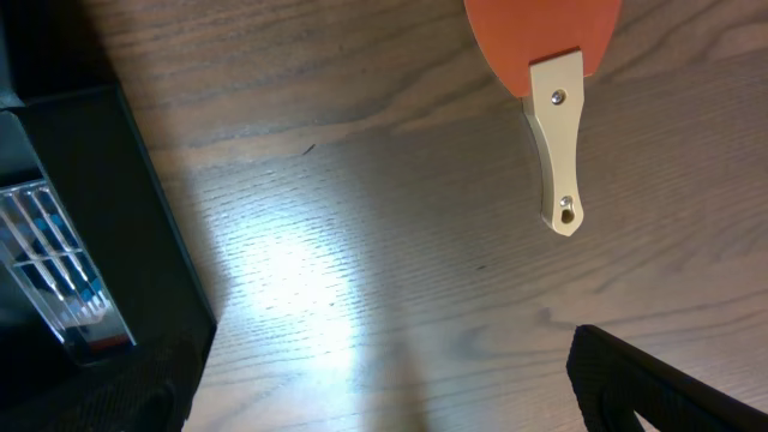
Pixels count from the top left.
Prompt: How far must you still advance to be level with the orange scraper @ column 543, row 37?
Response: I'd say 18.2 centimetres.

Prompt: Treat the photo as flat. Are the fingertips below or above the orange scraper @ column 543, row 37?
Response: In the photo, the fingertips are below the orange scraper @ column 543, row 37.

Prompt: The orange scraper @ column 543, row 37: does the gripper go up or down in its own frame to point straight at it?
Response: It's up in the gripper's frame.

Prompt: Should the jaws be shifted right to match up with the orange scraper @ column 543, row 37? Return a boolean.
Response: True

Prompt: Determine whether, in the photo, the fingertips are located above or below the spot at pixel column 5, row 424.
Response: The fingertips appear above the spot at pixel column 5, row 424 in the photo.

